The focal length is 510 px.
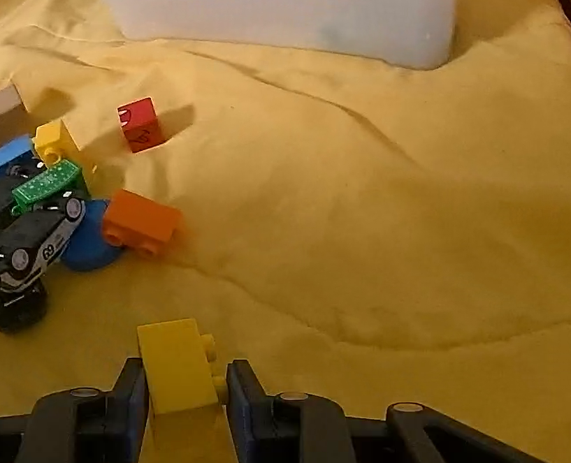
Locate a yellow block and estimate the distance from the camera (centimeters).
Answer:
(177, 365), 13.3 centimeters

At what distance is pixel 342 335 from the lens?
7.83 inches

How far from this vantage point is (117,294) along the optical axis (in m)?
0.22

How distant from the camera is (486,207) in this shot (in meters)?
0.23

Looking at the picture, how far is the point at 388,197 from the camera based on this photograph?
236 mm

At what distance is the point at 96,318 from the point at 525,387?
0.18 metres

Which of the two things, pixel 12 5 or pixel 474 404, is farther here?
pixel 12 5

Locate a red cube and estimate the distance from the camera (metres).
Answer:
[139, 124], 0.269 metres

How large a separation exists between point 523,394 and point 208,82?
24.0 cm

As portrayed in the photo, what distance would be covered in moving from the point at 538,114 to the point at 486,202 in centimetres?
7.4

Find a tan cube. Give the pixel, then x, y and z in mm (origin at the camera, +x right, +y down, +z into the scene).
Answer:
(3, 112), at (-172, -77, 284)

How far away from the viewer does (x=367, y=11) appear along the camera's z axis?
0.28 m

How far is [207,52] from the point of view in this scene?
1.072 feet

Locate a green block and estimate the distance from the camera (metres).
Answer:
[47, 184], 0.241 metres

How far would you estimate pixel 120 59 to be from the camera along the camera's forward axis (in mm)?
326

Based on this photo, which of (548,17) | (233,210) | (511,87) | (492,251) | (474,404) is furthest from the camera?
(548,17)

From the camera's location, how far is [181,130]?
28.6 centimetres

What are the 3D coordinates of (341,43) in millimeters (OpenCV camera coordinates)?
(37, -114, 304)

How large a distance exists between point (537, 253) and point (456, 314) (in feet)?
0.16

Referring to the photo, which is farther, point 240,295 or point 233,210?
point 233,210

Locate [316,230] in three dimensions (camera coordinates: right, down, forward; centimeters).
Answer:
(1.4, 0.0, 23.1)

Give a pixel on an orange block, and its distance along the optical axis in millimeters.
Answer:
[141, 223], 225 millimeters

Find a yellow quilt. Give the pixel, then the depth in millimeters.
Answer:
(333, 215), 235 millimeters
